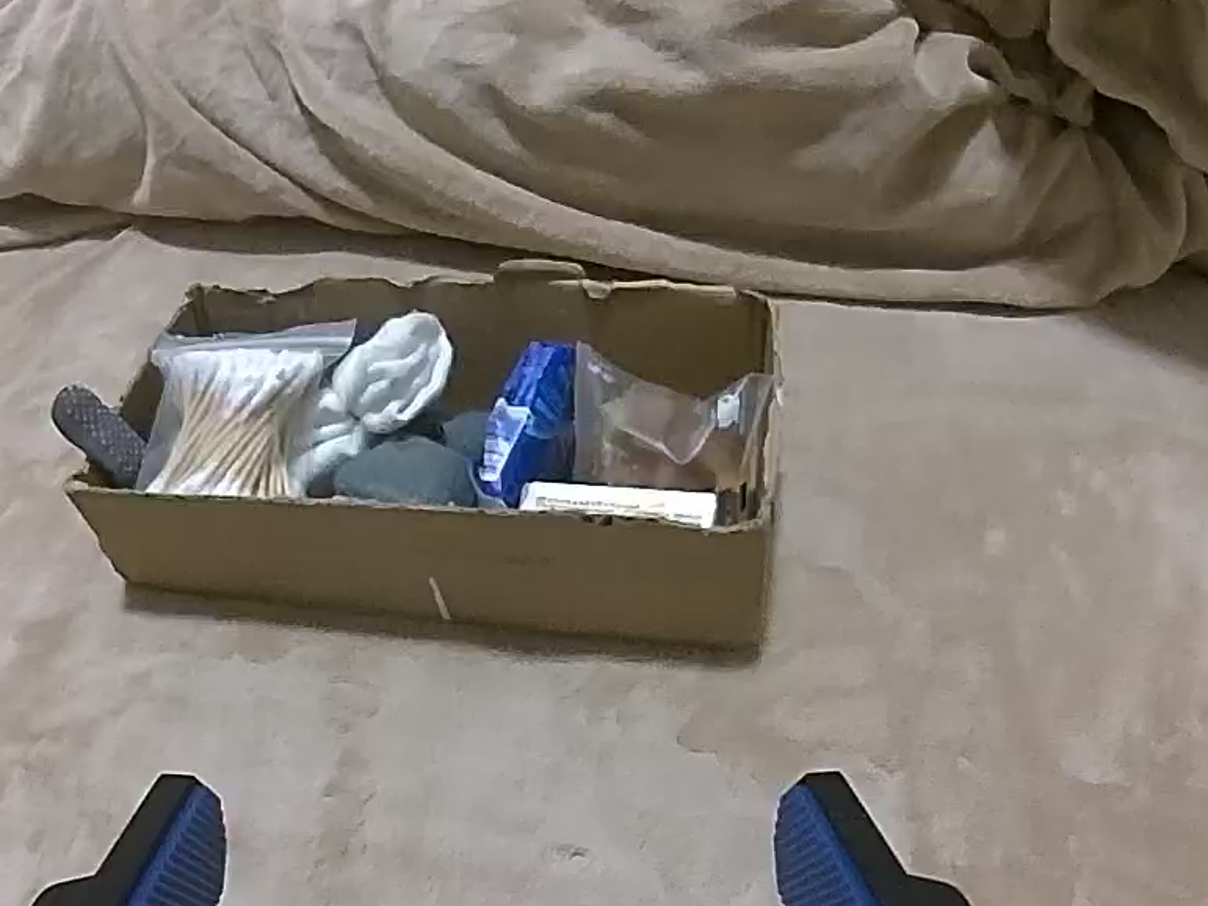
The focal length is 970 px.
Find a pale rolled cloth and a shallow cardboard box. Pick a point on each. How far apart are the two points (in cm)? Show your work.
Pale rolled cloth: pixel (383, 380), depth: about 34.5 cm
Shallow cardboard box: pixel (437, 558), depth: about 31.9 cm
Offset in the image plane: about 6.7 cm
Depth offset = 34.5 - 31.9 = 2.6 cm
Total distance = sqrt(offset in the image plane^2 + depth offset^2) = sqrt(6.7^2 + 2.6^2) = 7.2 cm
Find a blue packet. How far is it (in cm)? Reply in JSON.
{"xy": [527, 413], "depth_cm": 33.0}
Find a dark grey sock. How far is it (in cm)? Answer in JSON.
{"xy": [93, 430], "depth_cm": 34.7}
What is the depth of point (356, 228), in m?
0.535
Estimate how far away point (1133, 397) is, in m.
0.392
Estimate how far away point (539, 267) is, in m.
0.375
